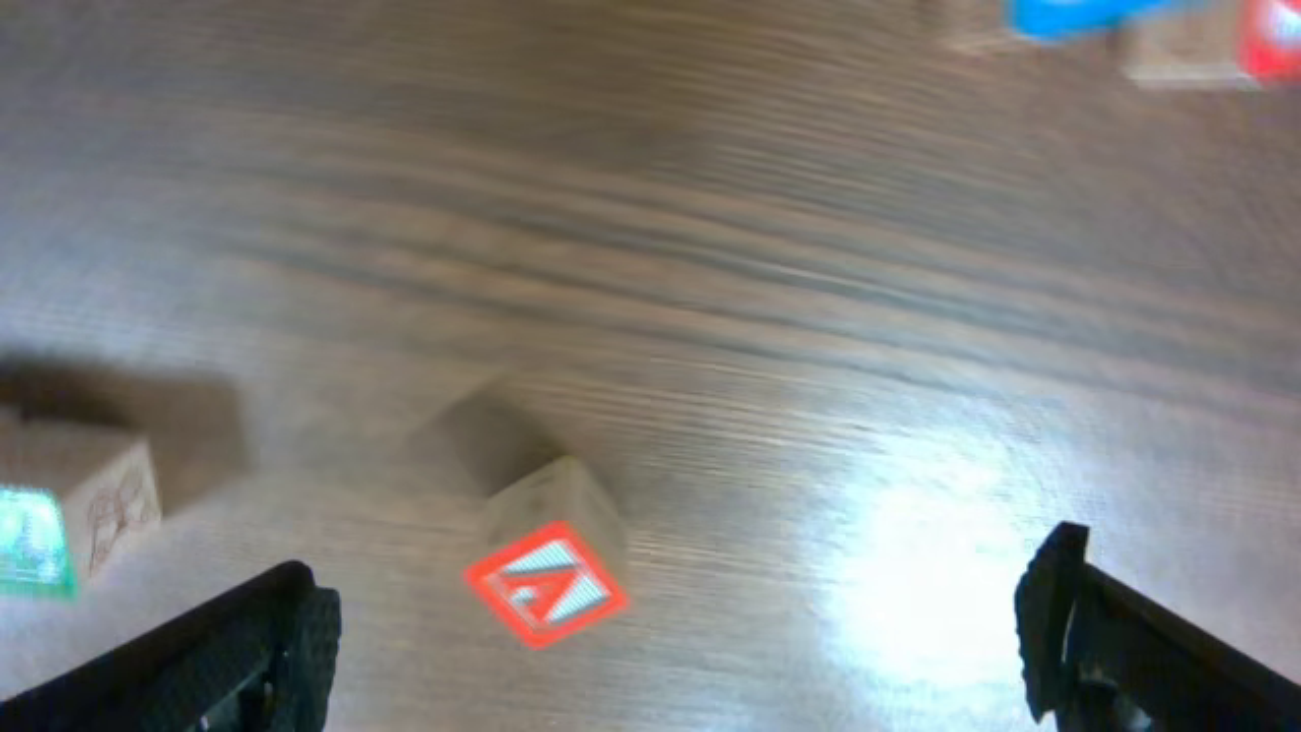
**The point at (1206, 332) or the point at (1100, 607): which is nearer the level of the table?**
the point at (1206, 332)

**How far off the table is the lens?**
15.6 centimetres

